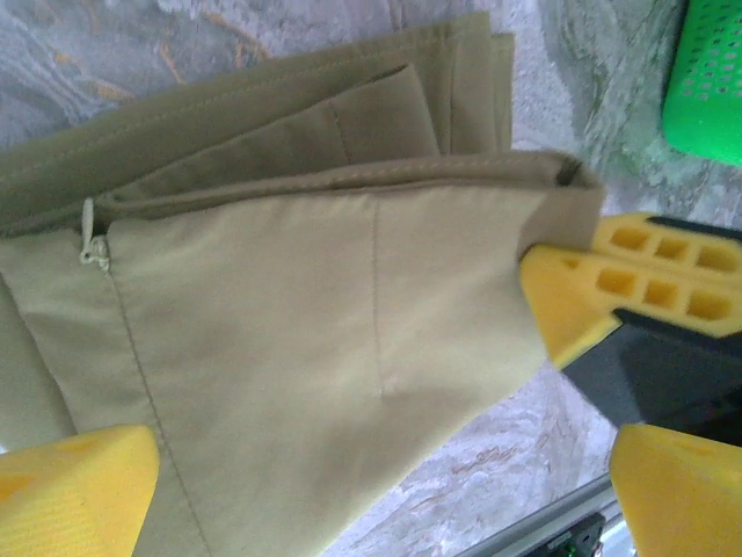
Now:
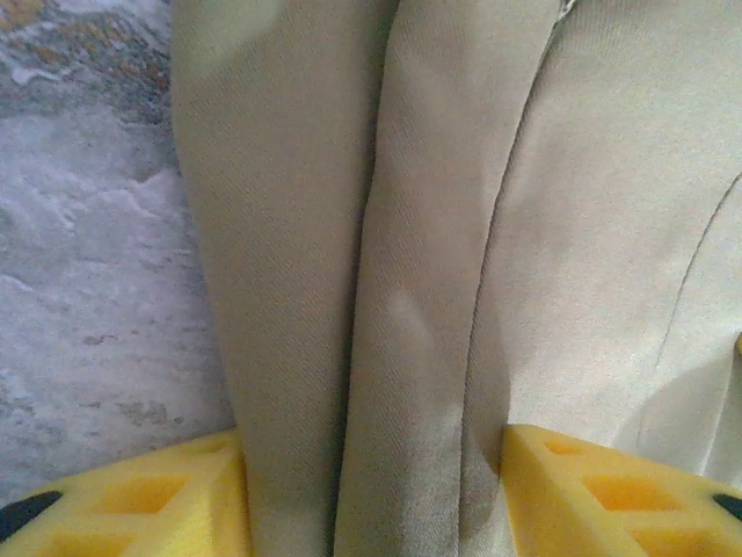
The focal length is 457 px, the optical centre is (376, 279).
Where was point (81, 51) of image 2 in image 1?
out of view
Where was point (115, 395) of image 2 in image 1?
out of view
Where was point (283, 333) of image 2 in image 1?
out of view
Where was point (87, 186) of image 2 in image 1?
out of view
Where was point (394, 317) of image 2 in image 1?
out of view
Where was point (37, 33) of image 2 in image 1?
out of view
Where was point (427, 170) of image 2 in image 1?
out of view
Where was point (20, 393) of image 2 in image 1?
out of view
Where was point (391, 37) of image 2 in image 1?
out of view
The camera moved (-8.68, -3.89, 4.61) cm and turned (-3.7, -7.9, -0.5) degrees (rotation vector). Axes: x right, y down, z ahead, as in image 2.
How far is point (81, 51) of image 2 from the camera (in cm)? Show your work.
Same point in image 1: out of view, so can't triangulate
Depth by eye ≈ 5.8 cm
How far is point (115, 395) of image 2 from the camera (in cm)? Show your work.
Same point in image 1: out of view, so can't triangulate
Depth by eye ≈ 7.5 cm
